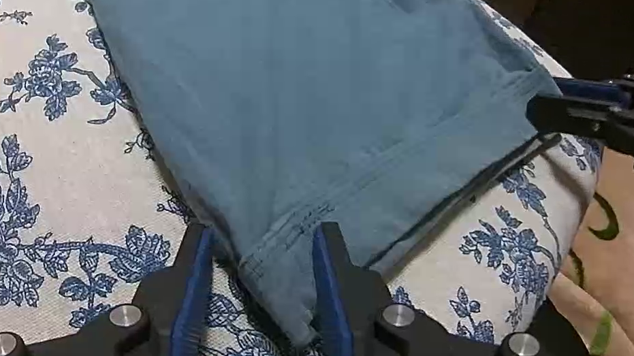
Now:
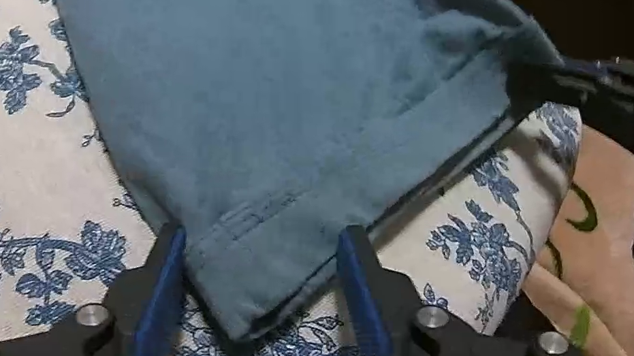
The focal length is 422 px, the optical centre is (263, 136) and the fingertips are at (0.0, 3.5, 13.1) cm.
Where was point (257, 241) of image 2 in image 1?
[302, 248]
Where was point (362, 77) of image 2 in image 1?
[393, 89]
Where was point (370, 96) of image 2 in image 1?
[401, 108]
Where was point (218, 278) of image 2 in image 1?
[278, 287]
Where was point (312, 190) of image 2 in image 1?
[351, 199]
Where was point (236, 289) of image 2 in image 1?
[295, 296]
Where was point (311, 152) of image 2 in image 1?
[348, 162]
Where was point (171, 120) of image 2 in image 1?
[212, 129]
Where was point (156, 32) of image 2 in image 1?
[194, 42]
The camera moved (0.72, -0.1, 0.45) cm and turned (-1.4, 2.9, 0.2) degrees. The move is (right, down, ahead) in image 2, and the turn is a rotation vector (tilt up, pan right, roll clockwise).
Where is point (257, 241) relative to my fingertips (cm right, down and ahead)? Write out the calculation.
Match in image 1: (302, 248)
Lens distortion: small
With the camera's turn undone = (302, 248) rotated by (1.4, -2.9, -0.2) degrees = (281, 237)
Parallax in x = 281 − 257 = 24 px
Pixels from centre = 281 − 263 = 18 px
Depth = (focal length × move right − pixels from centre × move ahead) / parallax = (422 × 0.72 − 18 × 0.45) / 24 = (303.84 − 8.1) / 24 = 295.74 / 24 = 12.3 cm
Right of the camera = (x − centre x) × depth / focal length = (257 − 263) × 12.3 / 422 = -0.2 cm
Down from the camera = (y − centre y) × depth / focal length = (241 − 136) × 12.3 / 422 = 3.1 cm
From the fingertips = (right, down, depth) − fingertips = (-0.2, 3.1, 12.3) − (0.0, 3.5, 13.1) = (-0.2, -0.4, -0.8) cm
Between the fingers? yes
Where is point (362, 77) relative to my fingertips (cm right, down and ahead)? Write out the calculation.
Match in image 1: (393, 89)
Lens distortion: too large to triangulate
Depth by eye ≈ 18.7 cm
Right of the camera = (x − centre x) × depth / focal length = (362 − 263) × 18.7 / 422 = 4.4 cm
Down from the camera = (y − centre y) × depth / focal length = (77 − 136) × 18.7 / 422 = -2.6 cm
From the fingertips = (right, down, depth) − fingertips = (4.4, -2.6, 18.7) − (0.0, 3.5, 13.1) = (4.4, -6.1, 5.6) cm
Between the fingers? no
